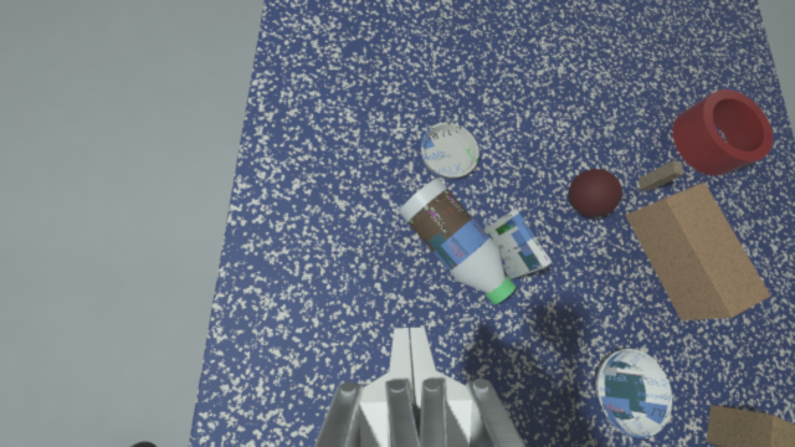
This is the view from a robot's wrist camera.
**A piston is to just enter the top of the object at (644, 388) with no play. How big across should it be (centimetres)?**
Roughly 8 centimetres

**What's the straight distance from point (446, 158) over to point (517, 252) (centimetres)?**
Roughly 15 centimetres

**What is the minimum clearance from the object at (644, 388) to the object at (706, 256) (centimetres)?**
Roughly 9 centimetres

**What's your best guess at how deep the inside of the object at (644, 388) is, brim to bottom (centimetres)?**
Roughly 3 centimetres

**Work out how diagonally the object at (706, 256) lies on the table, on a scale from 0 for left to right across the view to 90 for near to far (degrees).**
Roughly 68°

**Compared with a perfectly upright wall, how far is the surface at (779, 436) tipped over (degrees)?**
Roughly 89°

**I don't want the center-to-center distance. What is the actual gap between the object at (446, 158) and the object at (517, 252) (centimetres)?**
Roughly 7 centimetres

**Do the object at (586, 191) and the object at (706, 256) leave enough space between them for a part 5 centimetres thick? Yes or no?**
No

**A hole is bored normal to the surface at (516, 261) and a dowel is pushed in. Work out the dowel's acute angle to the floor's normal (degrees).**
Roughly 90°

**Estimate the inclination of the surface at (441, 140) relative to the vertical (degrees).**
Roughly 90°

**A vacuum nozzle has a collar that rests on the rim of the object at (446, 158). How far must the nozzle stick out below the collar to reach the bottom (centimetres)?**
Roughly 1 centimetre

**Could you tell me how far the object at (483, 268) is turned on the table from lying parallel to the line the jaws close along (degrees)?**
Roughly 50°

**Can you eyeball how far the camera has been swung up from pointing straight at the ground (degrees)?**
Roughly 19°

